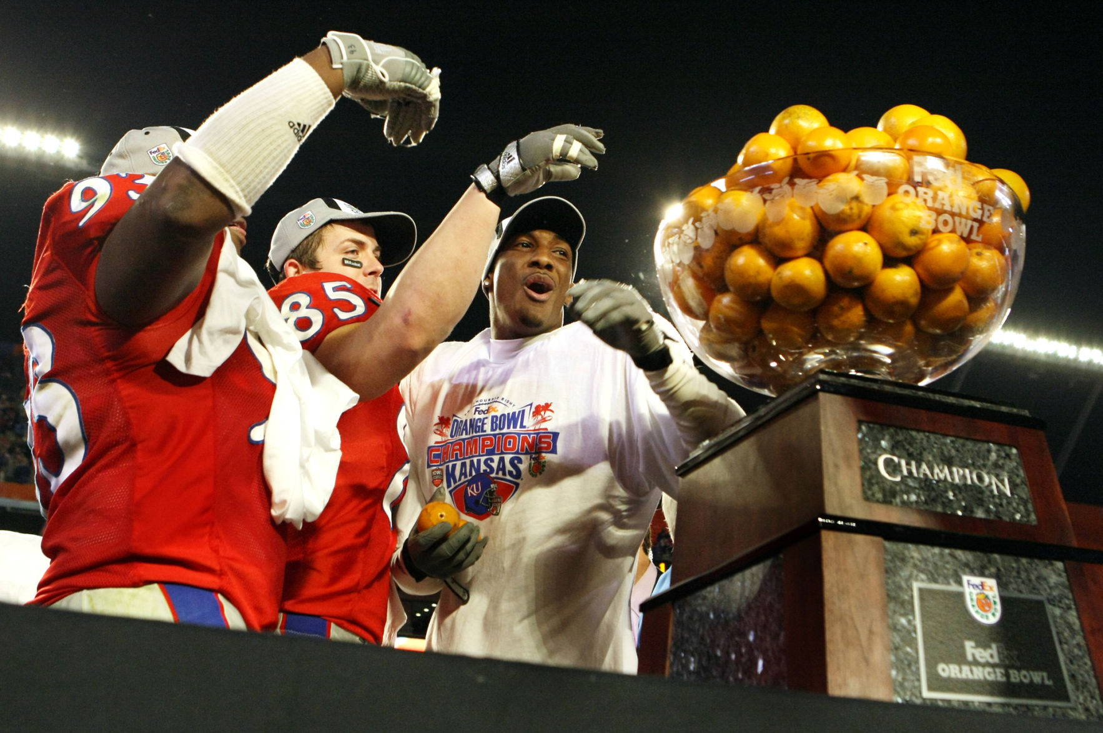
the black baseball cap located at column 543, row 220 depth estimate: 2.12 metres
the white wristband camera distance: 1.34 metres
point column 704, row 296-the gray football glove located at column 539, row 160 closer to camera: point column 704, row 296
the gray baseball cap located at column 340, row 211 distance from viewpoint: 2.11 metres
